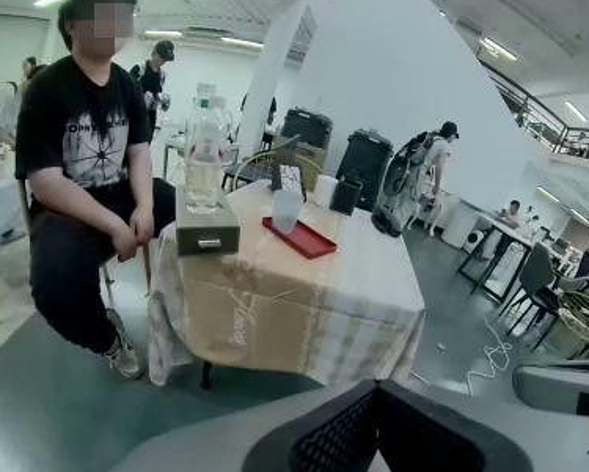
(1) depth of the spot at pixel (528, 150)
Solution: 2578 mm.
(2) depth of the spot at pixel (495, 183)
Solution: 2835 mm.
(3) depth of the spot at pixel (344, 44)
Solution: 2744 mm.
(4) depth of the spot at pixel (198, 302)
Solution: 554 mm.
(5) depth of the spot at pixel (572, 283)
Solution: 1290 mm.
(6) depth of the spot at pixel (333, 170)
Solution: 3277 mm.
